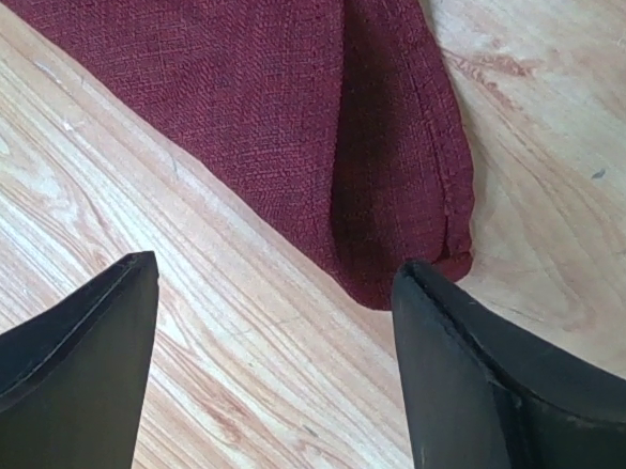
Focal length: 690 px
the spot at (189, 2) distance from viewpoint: 20 centimetres
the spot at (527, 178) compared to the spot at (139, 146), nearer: the spot at (527, 178)
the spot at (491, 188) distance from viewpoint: 18 centimetres
